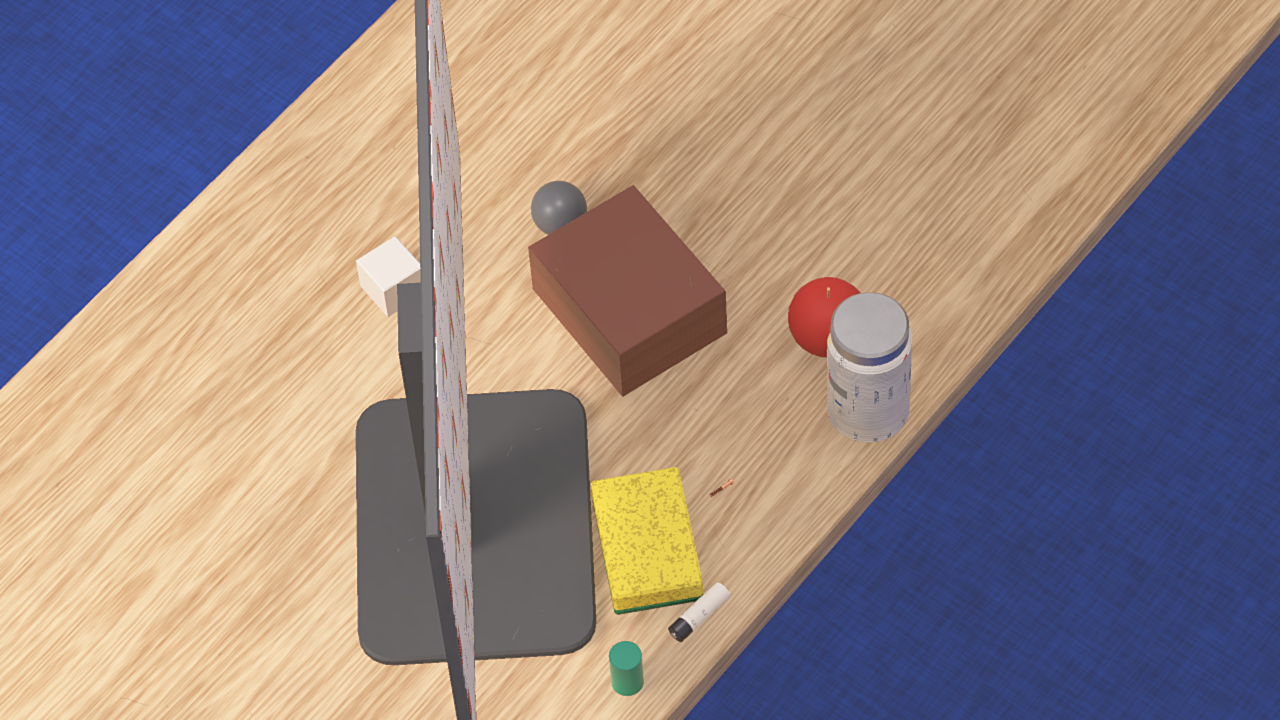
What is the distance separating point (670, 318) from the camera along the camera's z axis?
2841mm

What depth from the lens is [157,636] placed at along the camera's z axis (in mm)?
2780

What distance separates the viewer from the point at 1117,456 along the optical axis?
11.967 ft

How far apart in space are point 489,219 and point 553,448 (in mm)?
218

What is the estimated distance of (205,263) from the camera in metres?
2.954

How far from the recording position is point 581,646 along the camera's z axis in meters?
2.757

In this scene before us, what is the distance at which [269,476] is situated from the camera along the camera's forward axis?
2849 millimetres

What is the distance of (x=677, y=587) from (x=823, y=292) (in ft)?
0.836

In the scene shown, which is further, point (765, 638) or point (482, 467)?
point (765, 638)

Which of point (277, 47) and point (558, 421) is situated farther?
point (277, 47)

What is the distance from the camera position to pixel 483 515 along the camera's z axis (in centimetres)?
281.2

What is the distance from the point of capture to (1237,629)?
3543 millimetres

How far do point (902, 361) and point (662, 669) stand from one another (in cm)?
27.7

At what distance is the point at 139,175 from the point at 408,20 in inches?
33.81

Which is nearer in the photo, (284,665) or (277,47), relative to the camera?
(284,665)

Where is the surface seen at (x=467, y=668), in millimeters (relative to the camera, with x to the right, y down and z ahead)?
(-112, 201, 2529)

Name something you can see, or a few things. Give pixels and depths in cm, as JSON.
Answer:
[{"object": "block", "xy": [387, 273], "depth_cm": 289.8}, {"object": "battery", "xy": [699, 612], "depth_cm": 275.8}]

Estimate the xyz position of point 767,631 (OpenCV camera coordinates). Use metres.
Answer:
(0.117, 0.249, 3.561)
